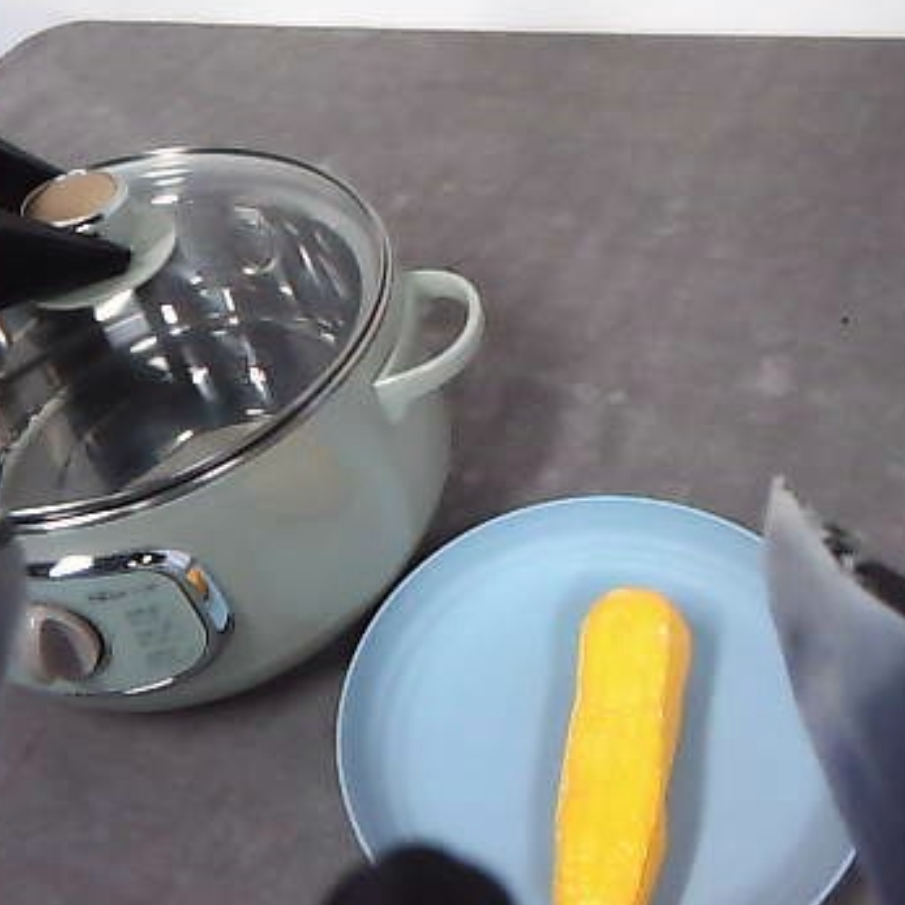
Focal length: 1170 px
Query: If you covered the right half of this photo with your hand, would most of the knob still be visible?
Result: yes
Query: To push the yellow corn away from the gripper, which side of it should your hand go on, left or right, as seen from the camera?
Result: left
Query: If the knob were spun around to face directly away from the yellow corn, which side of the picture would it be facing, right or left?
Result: left
